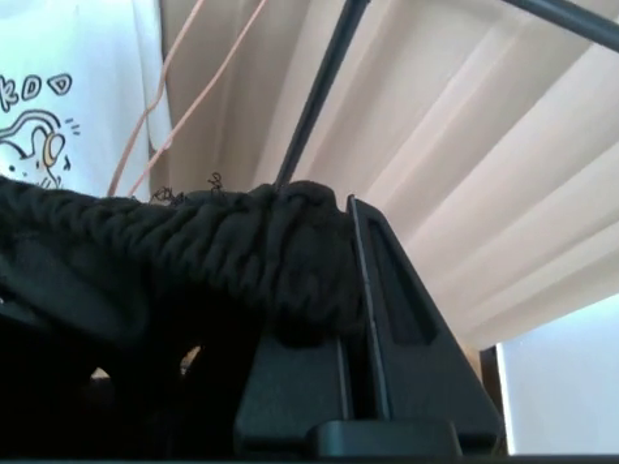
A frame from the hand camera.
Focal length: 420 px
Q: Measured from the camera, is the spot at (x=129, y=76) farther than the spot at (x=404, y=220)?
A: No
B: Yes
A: A
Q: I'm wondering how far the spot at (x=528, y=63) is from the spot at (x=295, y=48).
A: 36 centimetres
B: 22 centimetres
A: A
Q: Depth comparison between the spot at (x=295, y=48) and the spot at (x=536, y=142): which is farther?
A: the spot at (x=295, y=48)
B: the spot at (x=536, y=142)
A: B
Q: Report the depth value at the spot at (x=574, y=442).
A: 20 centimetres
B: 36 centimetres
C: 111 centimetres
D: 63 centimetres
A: C
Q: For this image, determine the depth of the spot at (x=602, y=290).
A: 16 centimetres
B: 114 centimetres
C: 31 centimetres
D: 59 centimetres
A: B
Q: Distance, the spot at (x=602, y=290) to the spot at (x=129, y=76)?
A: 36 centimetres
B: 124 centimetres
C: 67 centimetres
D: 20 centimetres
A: B
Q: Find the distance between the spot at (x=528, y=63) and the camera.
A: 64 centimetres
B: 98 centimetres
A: A
